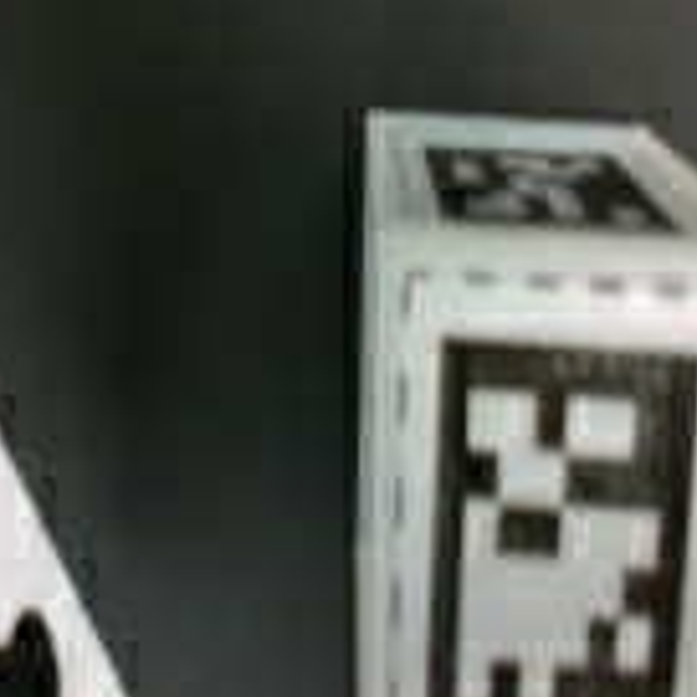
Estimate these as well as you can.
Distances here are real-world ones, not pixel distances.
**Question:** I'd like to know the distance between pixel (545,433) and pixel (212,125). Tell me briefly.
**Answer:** Straight-line distance, pixel (545,433) to pixel (212,125): 43mm.

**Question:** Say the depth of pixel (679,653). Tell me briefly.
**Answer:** Pixel (679,653) sits 66mm from the camera.

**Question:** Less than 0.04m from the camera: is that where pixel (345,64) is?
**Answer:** No.

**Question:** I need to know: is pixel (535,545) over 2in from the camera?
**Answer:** Yes.

